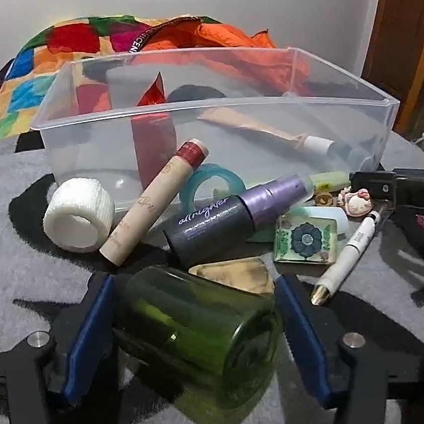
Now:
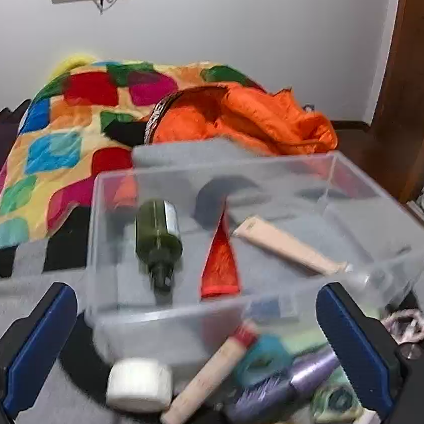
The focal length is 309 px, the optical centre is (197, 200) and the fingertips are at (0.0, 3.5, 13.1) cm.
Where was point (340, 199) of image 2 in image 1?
[306, 95]
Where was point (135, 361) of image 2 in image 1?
[73, 179]
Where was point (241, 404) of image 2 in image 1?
[187, 228]
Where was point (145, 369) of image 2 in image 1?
[81, 183]
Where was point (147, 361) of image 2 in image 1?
[86, 179]
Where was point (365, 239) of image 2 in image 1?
[333, 125]
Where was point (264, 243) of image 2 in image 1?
[226, 122]
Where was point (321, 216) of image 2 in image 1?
[287, 111]
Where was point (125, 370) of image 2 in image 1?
[62, 187]
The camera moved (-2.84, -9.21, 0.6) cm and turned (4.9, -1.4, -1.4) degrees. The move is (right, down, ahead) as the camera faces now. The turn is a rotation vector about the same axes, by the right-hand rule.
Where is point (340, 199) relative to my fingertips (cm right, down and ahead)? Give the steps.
Match in image 1: (306, 95)
Lens distortion: too large to triangulate
Depth by eye ≈ 31.8 cm
Right of the camera ≈ 15.9 cm
Down from the camera ≈ 0.0 cm
From the fingertips = (right, down, depth) − fingertips = (15.9, 0.0, 31.8) − (0.0, 3.5, 13.1) = (15.9, -3.5, 18.7) cm
Would the fingertips close on that exact spot? no
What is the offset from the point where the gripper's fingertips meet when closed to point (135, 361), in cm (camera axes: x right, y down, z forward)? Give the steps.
Match in image 1: (73, 179)
Lens distortion: too large to triangulate
Depth by eye ≈ 15.8 cm
Right of the camera ≈ -3.6 cm
Down from the camera ≈ 9.3 cm
From the fingertips = (right, down, depth) − fingertips = (-3.6, 9.3, 15.8) − (0.0, 3.5, 13.1) = (-3.6, 5.8, 2.7) cm
Would the fingertips close on that exact spot? no
